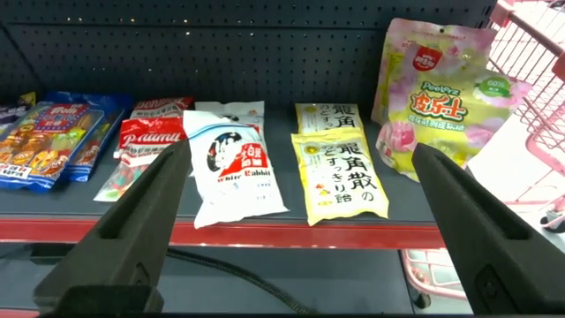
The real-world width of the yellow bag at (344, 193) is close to 11.3 centimetres.
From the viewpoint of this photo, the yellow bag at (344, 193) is 41.8 centimetres away.
